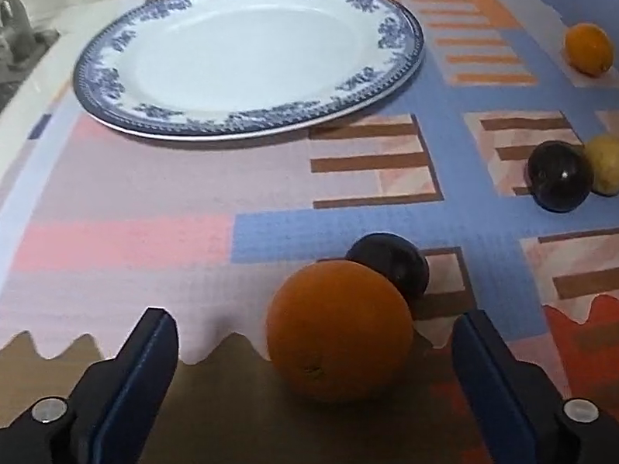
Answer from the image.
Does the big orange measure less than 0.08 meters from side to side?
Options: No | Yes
Yes
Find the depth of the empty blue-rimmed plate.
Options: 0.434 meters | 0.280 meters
0.280 meters
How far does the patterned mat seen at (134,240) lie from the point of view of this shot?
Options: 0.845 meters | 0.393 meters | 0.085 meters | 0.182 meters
0.182 meters
